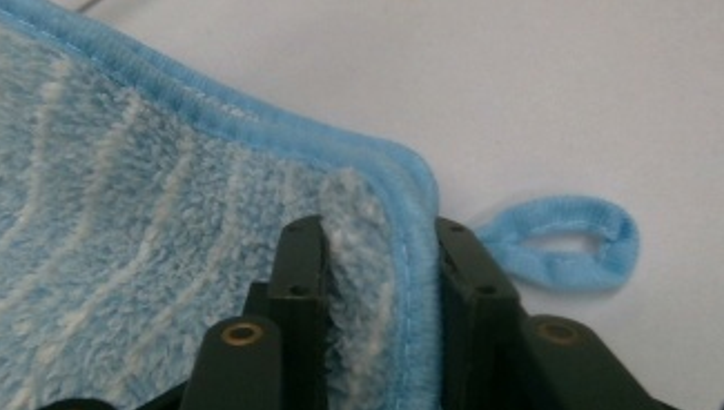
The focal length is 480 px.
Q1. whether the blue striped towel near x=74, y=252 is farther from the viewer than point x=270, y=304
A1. yep

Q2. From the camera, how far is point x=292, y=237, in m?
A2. Estimated at 0.092 metres.

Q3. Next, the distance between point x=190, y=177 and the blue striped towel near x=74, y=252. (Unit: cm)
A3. 3.5 centimetres

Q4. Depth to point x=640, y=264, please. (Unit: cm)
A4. Point x=640, y=264 sits about 11.1 centimetres away.

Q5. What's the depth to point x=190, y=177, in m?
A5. Its depth is about 0.116 metres.

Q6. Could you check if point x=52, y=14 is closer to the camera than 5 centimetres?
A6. nope

